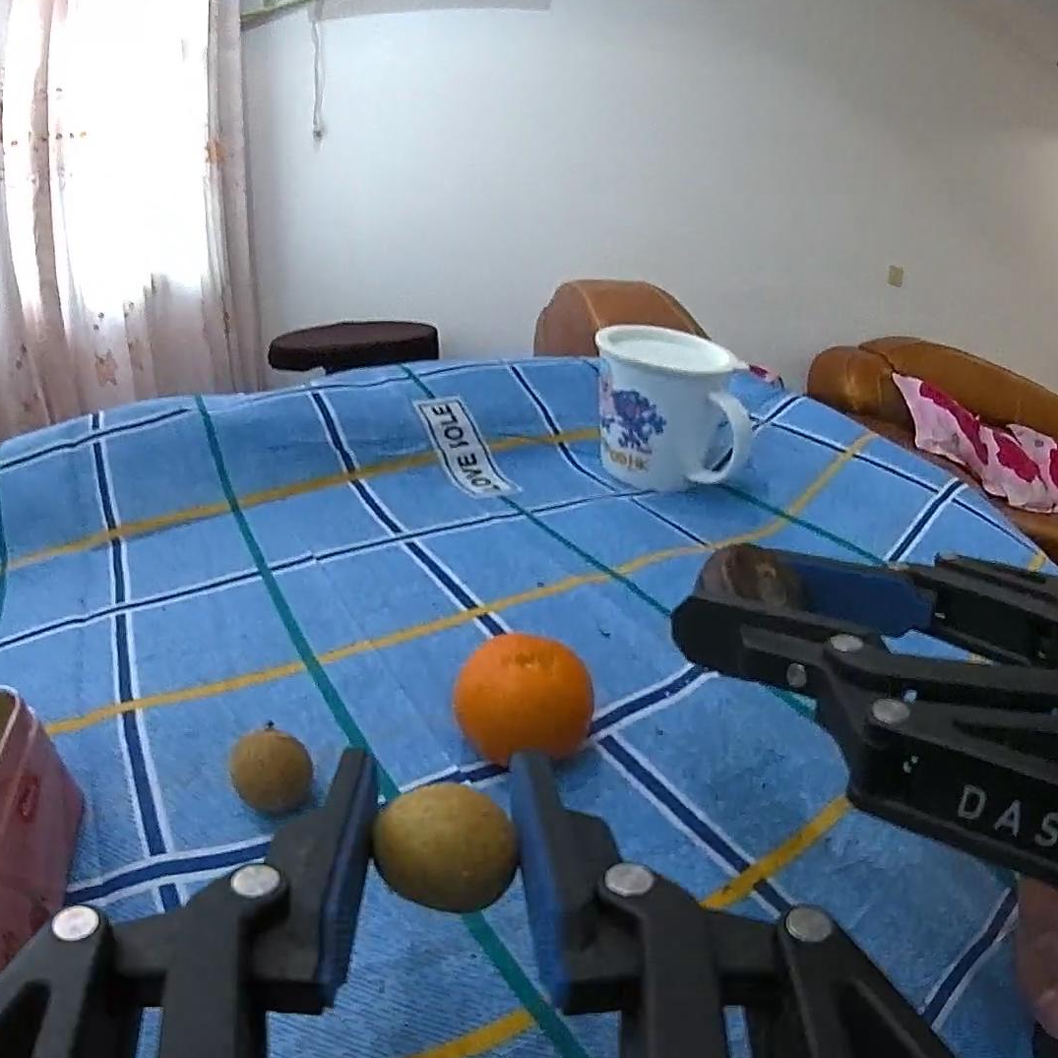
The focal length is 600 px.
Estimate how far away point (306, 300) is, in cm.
220.8
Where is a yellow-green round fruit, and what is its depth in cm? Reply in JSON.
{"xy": [446, 850], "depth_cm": 9.7}
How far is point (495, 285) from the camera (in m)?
2.136
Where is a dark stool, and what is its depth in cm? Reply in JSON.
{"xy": [358, 343], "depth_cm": 182.3}
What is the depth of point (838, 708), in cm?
9.4
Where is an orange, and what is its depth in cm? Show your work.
Pixel: (522, 695)
Edge pixels: (453, 704), (593, 689)
Size in pixels = sqrt((593 - 453)^2 + (704 - 689)^2) = 141 px
Physical size ≈ 4.5 cm
Depth = focal length * physical size / size in pixels = 600 * 4.5 / 141 = 19.1 cm
